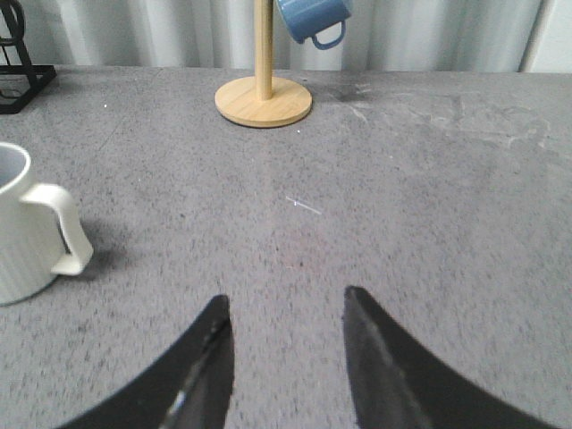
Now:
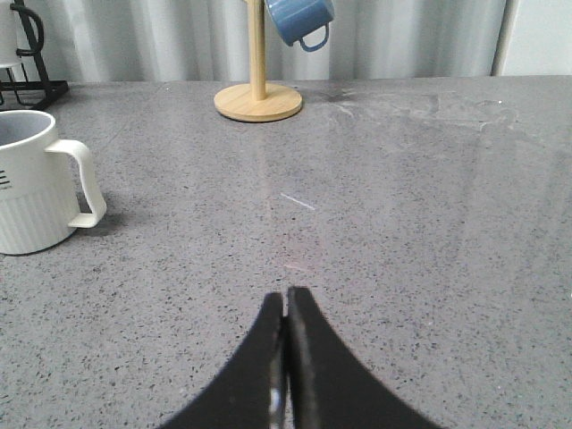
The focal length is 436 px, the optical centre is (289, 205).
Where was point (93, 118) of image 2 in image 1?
[82, 115]
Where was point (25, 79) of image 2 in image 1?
[7, 63]
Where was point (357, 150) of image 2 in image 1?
[371, 170]
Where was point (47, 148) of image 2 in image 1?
[23, 197]
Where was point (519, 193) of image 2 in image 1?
[552, 238]
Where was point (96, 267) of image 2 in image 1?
[82, 325]
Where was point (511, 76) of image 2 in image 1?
[542, 73]
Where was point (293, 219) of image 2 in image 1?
[301, 265]
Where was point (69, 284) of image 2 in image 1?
[51, 348]
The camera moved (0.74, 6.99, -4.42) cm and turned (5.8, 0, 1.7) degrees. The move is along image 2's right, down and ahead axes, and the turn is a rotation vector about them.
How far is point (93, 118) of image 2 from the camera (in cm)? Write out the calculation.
Same point in image 1: (82, 115)
Lens distortion: small
Corrected for the turn = (82, 115) rotated by (-5.8, 0, -1.7) degrees = (83, 166)
Parallax in y = 166 - 118 = 48 px
Pixels from centre = 166 - 205 = -39 px
Depth = (focal length · move down - pixels from centre · move ahead) / parallax = (436 · 6.99 - (-39) · (-4.42)) / 48 = (3047.64 - 172.38) / 48 = 2875.26 / 48 = 59.9 cm
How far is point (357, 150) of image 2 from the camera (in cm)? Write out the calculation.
Same point in image 1: (371, 170)
Lens distortion: small
Corrected for the turn = (371, 170) rotated by (-5.8, 0, -1.7) degrees = (370, 212)
Parallax in y = 212 - 150 = 62 px
Pixels from centre = 212 - 205 = 7 px
Depth = (focal length · move down - pixels from centre · move ahead) / parallax = (436 · 6.99 - 7 · (-4.42)) / 62 = (3047.64 - (-30.94)) / 62 = 3078.58 / 62 = 49.7 cm
